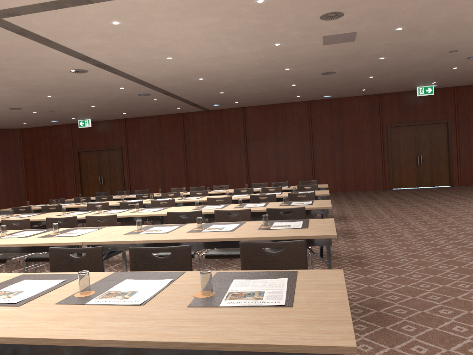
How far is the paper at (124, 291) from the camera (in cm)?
209.1
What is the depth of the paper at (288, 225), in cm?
392.2
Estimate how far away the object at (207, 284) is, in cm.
195.4
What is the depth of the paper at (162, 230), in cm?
417.6
